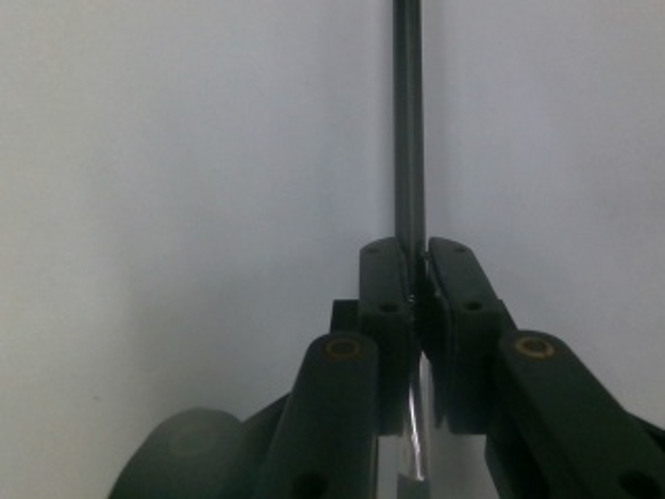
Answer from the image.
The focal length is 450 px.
<question>How far from the camera would you say the surface at (485, 473) is? I need it in centimeters.</question>
<answer>9.6 cm</answer>
<question>Give the 3D distance separating the surface at (551, 38) and the rod at (408, 125). I need it in centimeters.</question>
<answer>5.7 cm</answer>
<question>If I'm looking through this camera, how far away is the rod at (408, 125)? I need it in centimeters.</question>
<answer>10.5 cm</answer>
<question>Checking: how far is the surface at (179, 44) from my camera right now? I need it in centimeters.</question>
<answer>13.6 cm</answer>
<question>Depth of the surface at (551, 38) from the viewer? I need it in centimeters.</question>
<answer>12.3 cm</answer>
<question>What distance separates the surface at (254, 156) from the camera? I need it in centimeters.</question>
<answer>12.8 cm</answer>
